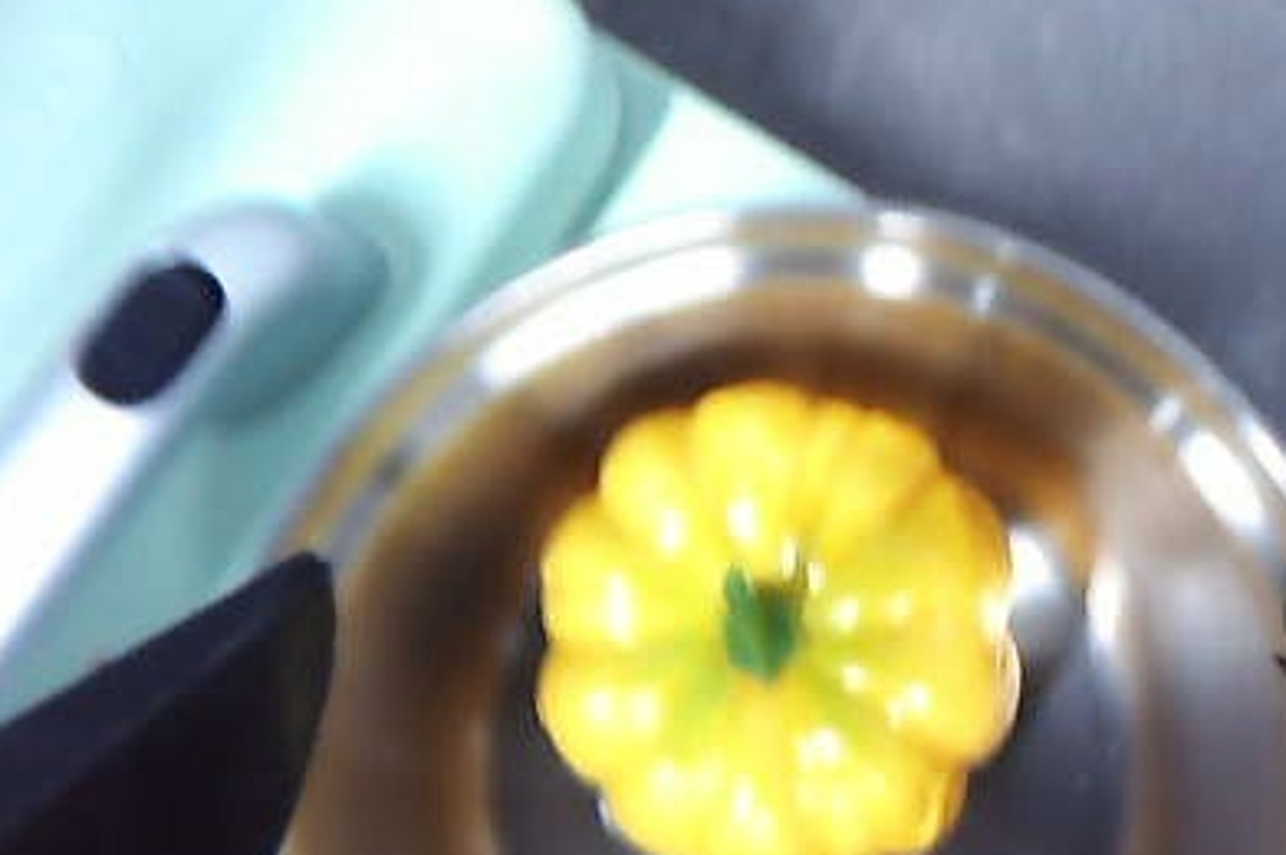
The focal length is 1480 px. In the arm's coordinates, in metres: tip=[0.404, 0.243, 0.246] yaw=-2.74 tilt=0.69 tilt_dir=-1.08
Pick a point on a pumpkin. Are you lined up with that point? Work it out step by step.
Pumpkin: pixel (771, 639)
Spot straight below the gripper: (854, 654)
Error right in the picture ≈ -0.013 m
Error up in the picture ≈ 0.002 m
Picture right, in the arm's axes = (cos(yaw), sin(yaw)) = (cos(-2.74), sin(-2.74)) = (-0.920, -0.391)
Picture up, in the arm's axes = (-sin(yaw), cos(yaw)) = (0.391, -0.920)
Move = error right × picture right + error up × picture up = -0.013 × (-0.920, -0.391) + 0.002 × (0.391, -0.920) = (0.013, 0.003) m
Goal = tip + move = (0.404, 0.243) + (0.013, 0.003) = (0.417, 0.246) m
Length of the move = √(0.013² + 0.003²) = 0.013 m
Lined up (within 0.02 m)? 0.013 < 0.02, so yes
